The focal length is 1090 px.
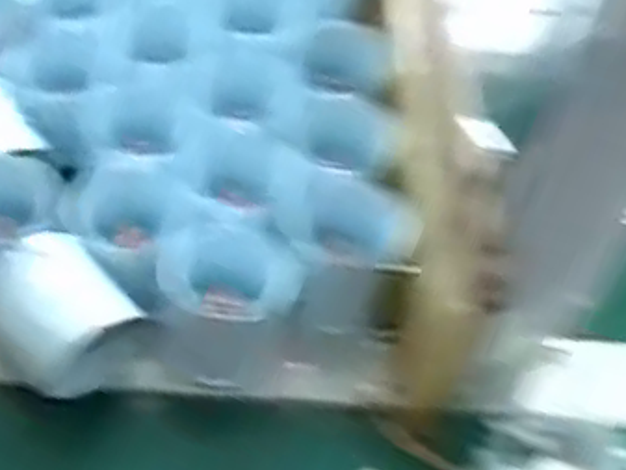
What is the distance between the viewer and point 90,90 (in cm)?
54.6

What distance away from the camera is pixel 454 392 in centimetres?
48.5

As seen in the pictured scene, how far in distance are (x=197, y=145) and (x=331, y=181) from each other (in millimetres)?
69

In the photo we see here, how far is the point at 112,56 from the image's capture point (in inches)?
22.12

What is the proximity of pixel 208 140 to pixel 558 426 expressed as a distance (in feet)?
0.673

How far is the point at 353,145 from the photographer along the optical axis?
54.4 centimetres

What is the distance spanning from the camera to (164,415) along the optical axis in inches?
21.04

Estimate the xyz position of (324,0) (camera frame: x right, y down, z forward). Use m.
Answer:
(0.004, -0.127, 0.608)

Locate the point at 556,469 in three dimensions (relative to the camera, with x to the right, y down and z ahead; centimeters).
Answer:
(9.4, 9.3, 45.6)

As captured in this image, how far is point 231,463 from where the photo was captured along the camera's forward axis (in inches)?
21.68

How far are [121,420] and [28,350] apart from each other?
9.8 centimetres

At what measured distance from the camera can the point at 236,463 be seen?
0.552 m

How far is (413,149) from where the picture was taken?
1.785 feet

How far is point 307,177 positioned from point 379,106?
0.202 ft

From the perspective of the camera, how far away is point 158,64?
56.4 centimetres

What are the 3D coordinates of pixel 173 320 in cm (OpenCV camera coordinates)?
(-6.1, 3.7, 47.4)
